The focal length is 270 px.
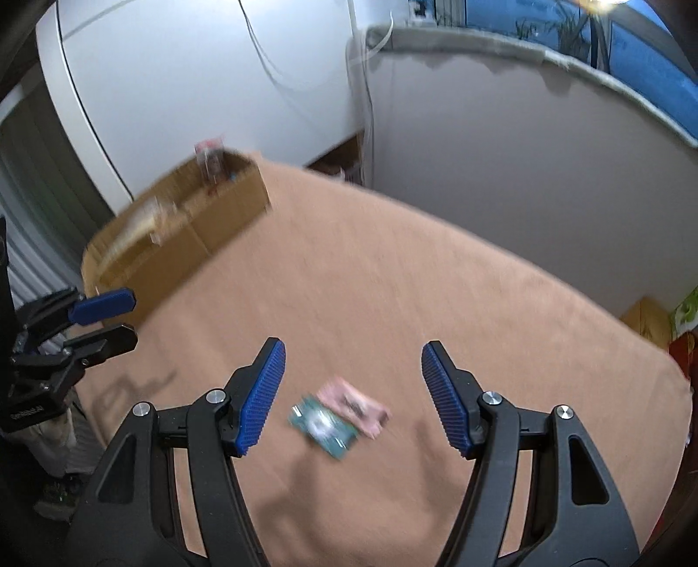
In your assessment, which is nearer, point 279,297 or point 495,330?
point 495,330

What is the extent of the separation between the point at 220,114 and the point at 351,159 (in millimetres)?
493

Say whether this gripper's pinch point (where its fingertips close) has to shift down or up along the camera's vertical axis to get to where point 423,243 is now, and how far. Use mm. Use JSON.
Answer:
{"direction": "up", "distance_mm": 68}

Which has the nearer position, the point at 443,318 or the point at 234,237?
the point at 443,318

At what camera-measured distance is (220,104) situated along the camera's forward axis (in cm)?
37.1

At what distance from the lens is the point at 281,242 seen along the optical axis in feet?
0.921

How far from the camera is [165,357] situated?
0.689 ft

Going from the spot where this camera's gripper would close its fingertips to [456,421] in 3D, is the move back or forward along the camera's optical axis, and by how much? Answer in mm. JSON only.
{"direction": "back", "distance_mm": 61}

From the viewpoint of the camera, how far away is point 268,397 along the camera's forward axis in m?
0.085

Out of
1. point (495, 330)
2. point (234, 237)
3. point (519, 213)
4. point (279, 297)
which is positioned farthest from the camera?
point (519, 213)

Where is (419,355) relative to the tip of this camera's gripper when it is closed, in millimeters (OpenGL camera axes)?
(51, -25, -64)

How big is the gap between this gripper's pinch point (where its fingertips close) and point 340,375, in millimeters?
75

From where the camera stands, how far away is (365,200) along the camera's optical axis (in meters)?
0.302

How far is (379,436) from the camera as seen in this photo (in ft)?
0.531

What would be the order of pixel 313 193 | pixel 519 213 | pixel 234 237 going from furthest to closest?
pixel 519 213
pixel 313 193
pixel 234 237

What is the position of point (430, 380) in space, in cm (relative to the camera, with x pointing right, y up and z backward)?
(3.2, -4.2, -9.8)

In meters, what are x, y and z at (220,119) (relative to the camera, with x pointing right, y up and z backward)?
(-0.238, 0.286, -0.389)

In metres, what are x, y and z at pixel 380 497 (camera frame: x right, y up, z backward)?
(0.020, -0.150, -0.134)

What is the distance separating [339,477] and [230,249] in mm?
255

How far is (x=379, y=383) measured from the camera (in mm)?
185

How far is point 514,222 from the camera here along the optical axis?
1.977 feet

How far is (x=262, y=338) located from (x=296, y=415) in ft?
0.245

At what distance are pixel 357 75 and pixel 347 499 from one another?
0.803 meters

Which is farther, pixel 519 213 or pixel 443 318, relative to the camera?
pixel 519 213

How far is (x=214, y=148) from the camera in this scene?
1.012ft

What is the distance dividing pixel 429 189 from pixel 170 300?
0.707 metres

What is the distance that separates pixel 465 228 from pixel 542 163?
32.8 cm
